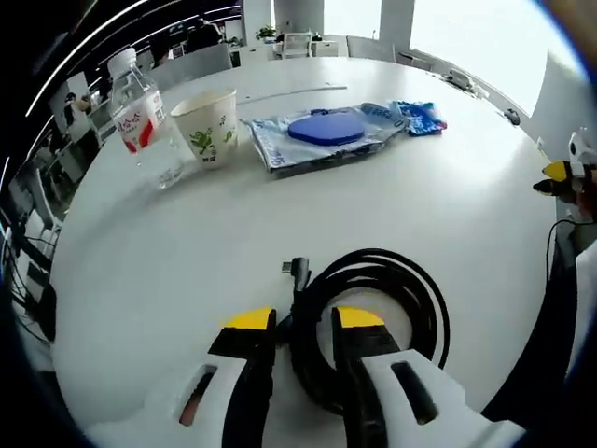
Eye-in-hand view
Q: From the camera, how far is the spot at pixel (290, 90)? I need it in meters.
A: In camera coordinates, the spot at pixel (290, 90) has a depth of 0.366 m.
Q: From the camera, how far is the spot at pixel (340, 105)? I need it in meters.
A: In camera coordinates, the spot at pixel (340, 105) has a depth of 0.310 m.
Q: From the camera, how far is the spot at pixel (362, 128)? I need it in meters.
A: In camera coordinates, the spot at pixel (362, 128) has a depth of 0.229 m.
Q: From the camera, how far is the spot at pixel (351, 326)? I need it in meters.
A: In camera coordinates, the spot at pixel (351, 326) has a depth of 0.086 m.
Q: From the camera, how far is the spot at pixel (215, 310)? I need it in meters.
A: In camera coordinates, the spot at pixel (215, 310) has a depth of 0.121 m.
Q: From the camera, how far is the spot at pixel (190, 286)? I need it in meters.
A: In camera coordinates, the spot at pixel (190, 286) has a depth of 0.130 m.
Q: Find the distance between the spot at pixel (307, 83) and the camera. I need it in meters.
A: The estimated depth of the spot at pixel (307, 83) from the camera is 0.399 m.
